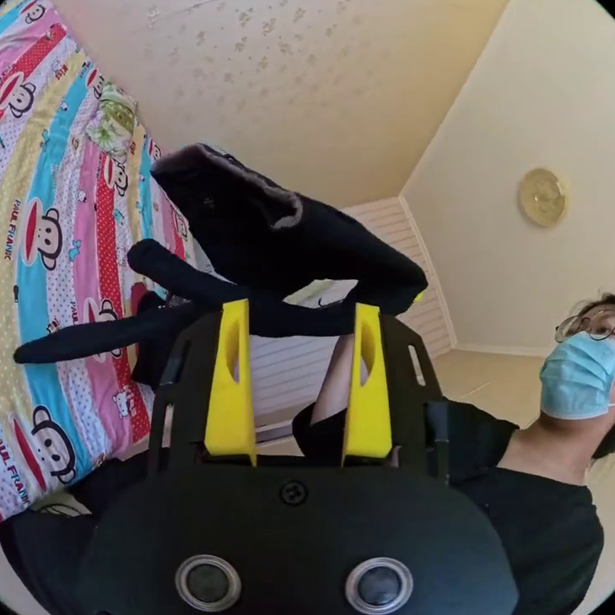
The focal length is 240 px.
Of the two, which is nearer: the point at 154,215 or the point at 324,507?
the point at 324,507

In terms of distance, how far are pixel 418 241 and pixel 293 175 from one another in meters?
1.66

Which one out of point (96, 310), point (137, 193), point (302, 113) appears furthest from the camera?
point (302, 113)

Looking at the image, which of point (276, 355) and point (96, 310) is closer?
point (96, 310)

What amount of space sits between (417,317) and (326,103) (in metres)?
2.25

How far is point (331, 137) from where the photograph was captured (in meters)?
1.54

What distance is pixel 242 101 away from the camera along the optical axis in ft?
3.38

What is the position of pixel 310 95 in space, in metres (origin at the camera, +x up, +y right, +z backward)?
(1.302, 0.018, -1.113)

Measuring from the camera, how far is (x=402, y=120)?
4.701 feet

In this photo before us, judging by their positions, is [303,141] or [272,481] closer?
[272,481]

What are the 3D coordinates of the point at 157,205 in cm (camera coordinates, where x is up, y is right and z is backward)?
(54.5, -80.0, -104.7)

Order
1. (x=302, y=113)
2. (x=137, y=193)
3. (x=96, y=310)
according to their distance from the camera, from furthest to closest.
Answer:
(x=302, y=113)
(x=137, y=193)
(x=96, y=310)

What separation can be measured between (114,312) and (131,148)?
83.2 cm

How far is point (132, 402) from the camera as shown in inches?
22.85

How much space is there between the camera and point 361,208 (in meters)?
2.67

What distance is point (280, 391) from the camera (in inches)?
98.55

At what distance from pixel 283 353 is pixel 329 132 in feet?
6.93

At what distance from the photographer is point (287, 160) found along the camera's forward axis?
1.68 meters

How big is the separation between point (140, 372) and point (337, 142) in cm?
195.4

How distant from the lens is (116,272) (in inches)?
26.61

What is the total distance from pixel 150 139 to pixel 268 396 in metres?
2.54

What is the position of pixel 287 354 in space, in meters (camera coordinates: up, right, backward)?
(-0.506, -0.218, -2.509)

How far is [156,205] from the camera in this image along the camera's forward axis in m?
1.03
